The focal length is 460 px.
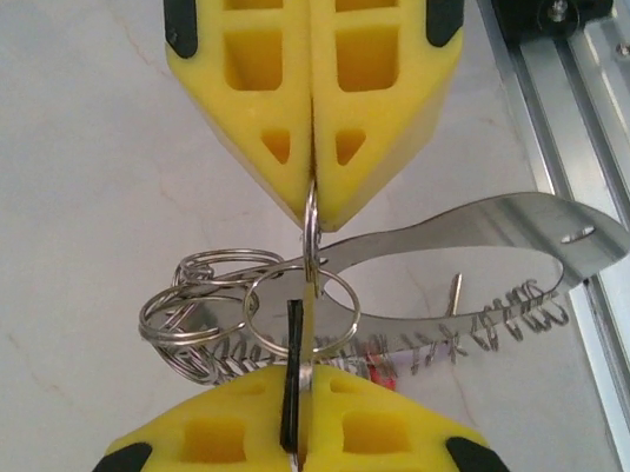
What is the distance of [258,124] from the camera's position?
0.259ft

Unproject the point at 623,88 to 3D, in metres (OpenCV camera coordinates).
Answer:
(0.199, -0.095, 0.302)

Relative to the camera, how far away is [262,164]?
0.263 ft

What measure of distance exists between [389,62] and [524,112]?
0.885 feet

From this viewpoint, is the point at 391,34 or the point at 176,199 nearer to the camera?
the point at 391,34

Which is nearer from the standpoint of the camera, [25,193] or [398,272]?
[398,272]

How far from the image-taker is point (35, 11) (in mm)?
485

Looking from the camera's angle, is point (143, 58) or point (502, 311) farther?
point (143, 58)

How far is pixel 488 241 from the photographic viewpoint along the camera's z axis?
0.958 ft

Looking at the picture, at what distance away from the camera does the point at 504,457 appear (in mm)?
254

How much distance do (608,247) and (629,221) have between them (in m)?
0.020

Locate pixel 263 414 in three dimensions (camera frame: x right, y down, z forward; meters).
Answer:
(-0.008, 0.028, 0.072)

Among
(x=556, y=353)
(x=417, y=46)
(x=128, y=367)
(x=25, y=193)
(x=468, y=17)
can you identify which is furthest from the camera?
(x=25, y=193)

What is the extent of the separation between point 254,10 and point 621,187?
28.4cm

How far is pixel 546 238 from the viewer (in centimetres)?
28.5

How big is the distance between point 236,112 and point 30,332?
14.09 inches

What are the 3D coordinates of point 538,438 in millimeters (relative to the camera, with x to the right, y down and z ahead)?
(119, 107, 254)

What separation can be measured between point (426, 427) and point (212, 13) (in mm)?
74

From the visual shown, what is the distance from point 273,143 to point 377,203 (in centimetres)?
24.2

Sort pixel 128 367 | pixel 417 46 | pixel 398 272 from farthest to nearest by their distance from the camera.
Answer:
1. pixel 128 367
2. pixel 398 272
3. pixel 417 46

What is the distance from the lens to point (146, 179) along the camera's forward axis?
37.3 cm

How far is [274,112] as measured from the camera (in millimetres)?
79

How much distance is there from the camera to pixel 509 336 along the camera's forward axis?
0.895ft
